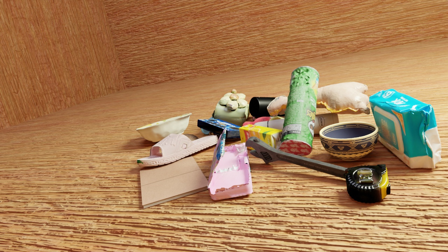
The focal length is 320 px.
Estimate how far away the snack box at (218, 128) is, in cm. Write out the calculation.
Edges: (197, 120), (239, 134)
Actual span parallel to the image plane ≈ 13.4 cm
Span in the image = √((239 - 197)² + (134 - 120)²) = 44 px
Depth = focal length · actual span / span in the image = 320 · 13.4 / 44 = 97.5 cm
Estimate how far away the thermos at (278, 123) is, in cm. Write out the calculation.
Edges: (254, 124), (337, 114)
Actual span parallel to the image plane ≈ 22.6 cm
Span in the image = √((337 - 254)² + (124 - 114)²) = 84 px
Depth = focal length · actual span / span in the image = 320 · 22.6 / 84 = 86.1 cm
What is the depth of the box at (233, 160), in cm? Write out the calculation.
Edges: (224, 129), (235, 197)
Actual span parallel to the image plane ≈ 14.9 cm
Span in the image = √((235 - 224)² + (197 - 129)²) = 69 px
Depth = focal length · actual span / span in the image = 320 · 14.9 / 69 = 69.1 cm
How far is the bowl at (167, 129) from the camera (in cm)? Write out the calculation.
Edges: (136, 130), (191, 113)
Actual span parallel to the image plane ≈ 19.5 cm
Span in the image = √((191 - 136)² + (130 - 113)²) = 58 px
Depth = focal length · actual span / span in the image = 320 · 19.5 / 58 = 107.6 cm
